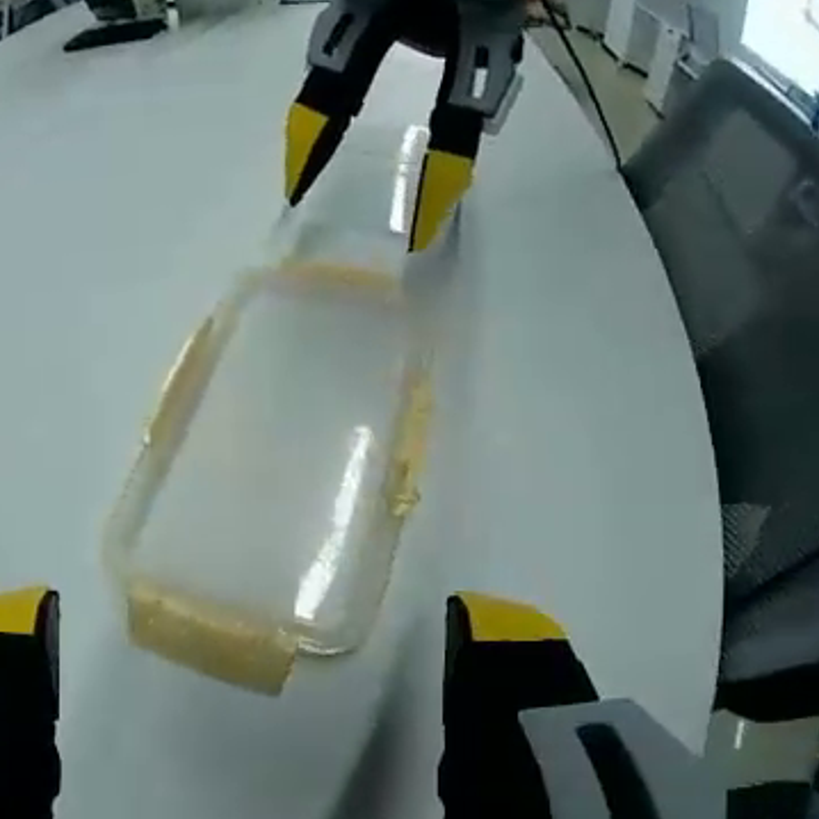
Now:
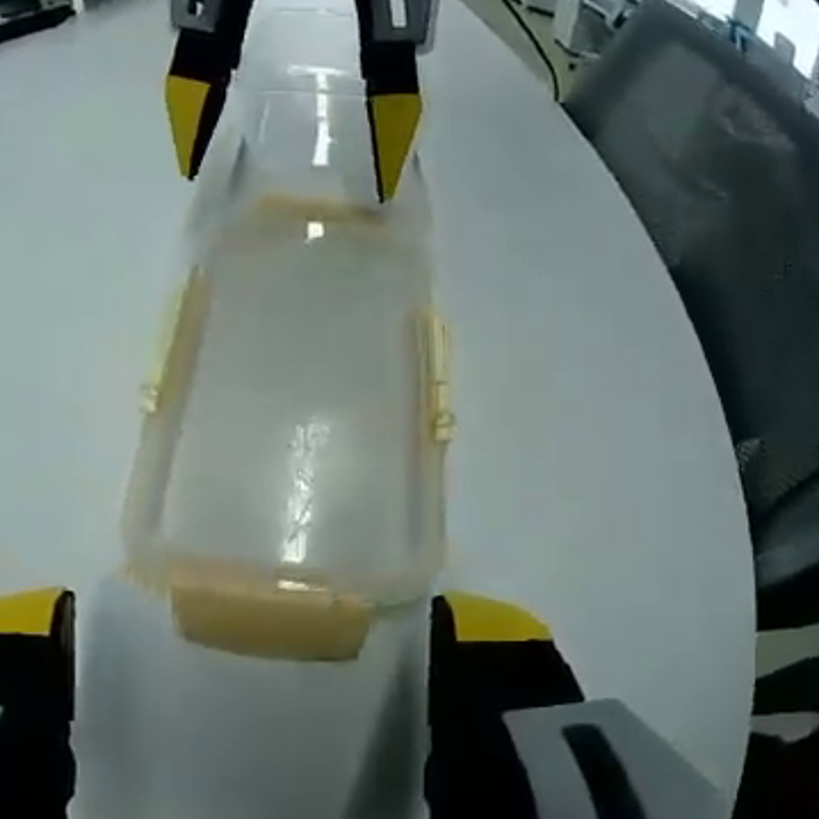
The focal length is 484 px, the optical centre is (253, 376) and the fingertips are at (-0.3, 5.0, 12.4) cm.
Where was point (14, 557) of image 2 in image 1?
[11, 556]
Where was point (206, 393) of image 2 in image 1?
[201, 433]
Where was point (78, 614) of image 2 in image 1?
[62, 614]
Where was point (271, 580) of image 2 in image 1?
[219, 609]
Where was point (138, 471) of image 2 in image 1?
[125, 494]
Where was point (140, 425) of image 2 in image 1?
[137, 454]
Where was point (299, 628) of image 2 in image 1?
[237, 656]
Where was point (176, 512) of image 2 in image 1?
[151, 536]
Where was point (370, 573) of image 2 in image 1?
[313, 619]
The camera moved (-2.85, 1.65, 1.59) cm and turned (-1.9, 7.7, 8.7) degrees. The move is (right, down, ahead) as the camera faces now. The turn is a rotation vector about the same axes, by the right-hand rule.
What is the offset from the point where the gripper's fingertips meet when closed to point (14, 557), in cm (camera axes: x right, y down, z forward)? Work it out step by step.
Match in image 1: (11, 556)
Lens distortion: large, but it has little effect on this depth
With the camera's turn undone = (11, 556) rotated by (1.9, -7.7, -8.7) degrees = (-40, 593)
Parallax in x = -40 - 14 = -54 px
Pixels from centre = -40 - 253 = -293 px
Depth = (focal length × move right - pixels from centre × move ahead) / parallax = (484 × (-2.85) - (-293) × 1.59) / (-54) = (-1379.4 - (-465.87)) / (-54) = -913.53 / (-54) = 16.9 cm
Right of the camera ≈ -9.6 cm
Down from the camera ≈ 7.3 cm
From the fingertips = (right, down, depth) - fingertips = (-9.6, 7.3, 16.9) - (-0.3, 5.0, 12.4) = (-9.3, 2.3, 4.5) cm
Between the fingers? no
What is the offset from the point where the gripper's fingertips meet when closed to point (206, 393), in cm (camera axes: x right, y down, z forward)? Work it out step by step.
Match in image 1: (201, 433)
Lens distortion: small
With the camera's turn undone = (201, 433) rotated by (1.9, -7.7, -8.7) degrees = (143, 430)
Parallax in x = 143 - 206 = -63 px
Pixels from centre = 143 - 253 = -110 px
Depth = (focal length × move right - pixels from centre × move ahead) / parallax = (484 × (-2.85) - (-110) × 1.59) / (-63) = (-1379.4 - (-174.9)) / (-63) = -1204.5 / (-63) = 19.1 cm
Right of the camera = (x - centre x) × depth / focal length = (206 - 253) × 19.1 / 484 = -1.9 cm
Down from the camera = (y - centre y) × depth / focal length = (393 - 376) × 19.1 / 484 = 0.7 cm
From the fingertips = (right, down, depth) - fingertips = (-1.9, 0.7, 19.1) - (-0.3, 5.0, 12.4) = (-1.6, -4.3, 6.7) cm
Between the fingers? no
